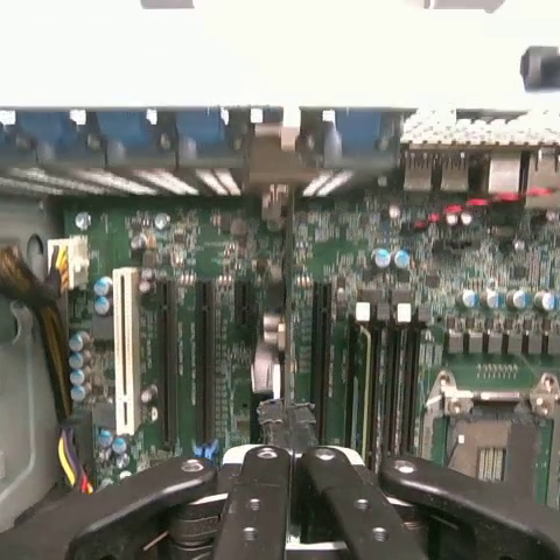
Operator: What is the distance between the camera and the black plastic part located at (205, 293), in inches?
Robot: 9.4
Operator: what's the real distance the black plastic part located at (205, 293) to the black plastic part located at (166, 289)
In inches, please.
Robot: 0.8
